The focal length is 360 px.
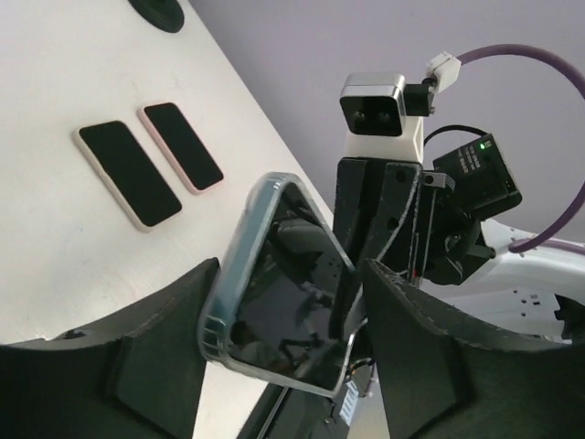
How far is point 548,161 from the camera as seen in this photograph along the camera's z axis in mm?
659

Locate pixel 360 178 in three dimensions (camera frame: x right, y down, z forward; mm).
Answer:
(47, -33, 257)

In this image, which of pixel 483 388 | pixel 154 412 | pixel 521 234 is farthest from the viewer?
pixel 521 234

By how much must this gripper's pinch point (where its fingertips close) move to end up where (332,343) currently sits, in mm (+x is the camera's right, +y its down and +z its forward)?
(24, 54, 66)

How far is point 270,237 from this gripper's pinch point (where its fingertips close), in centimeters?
2.3

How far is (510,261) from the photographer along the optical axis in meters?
0.367

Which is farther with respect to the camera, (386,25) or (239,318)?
(386,25)

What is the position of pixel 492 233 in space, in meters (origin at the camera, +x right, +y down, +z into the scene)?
(0.210, 0.009, 0.378)

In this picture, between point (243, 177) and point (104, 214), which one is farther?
point (243, 177)

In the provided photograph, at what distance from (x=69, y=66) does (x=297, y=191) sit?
1.552ft

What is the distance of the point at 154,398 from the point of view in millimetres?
82

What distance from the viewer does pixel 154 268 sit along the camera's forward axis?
437 millimetres

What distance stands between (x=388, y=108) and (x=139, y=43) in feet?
1.659

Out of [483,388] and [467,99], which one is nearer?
[483,388]

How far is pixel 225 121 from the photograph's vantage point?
2.162ft

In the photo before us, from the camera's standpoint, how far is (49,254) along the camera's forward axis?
357 millimetres

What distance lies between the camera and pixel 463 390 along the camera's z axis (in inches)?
2.45

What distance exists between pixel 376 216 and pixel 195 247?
31.9cm

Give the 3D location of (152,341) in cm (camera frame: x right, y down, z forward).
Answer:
(-3.2, 2.6, 8.1)

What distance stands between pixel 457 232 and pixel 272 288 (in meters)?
0.248

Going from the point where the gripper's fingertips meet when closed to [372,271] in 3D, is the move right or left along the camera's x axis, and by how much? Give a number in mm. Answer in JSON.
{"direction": "right", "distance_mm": 30}

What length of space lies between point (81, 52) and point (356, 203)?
0.461 meters

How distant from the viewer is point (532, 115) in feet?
2.095

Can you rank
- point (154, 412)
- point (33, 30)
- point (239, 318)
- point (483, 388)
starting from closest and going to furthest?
point (483, 388)
point (154, 412)
point (239, 318)
point (33, 30)

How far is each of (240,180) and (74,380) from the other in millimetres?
583

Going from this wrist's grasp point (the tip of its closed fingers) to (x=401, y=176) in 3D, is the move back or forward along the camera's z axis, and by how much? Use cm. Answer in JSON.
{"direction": "forward", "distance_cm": 9.2}

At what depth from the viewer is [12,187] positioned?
35.6 cm
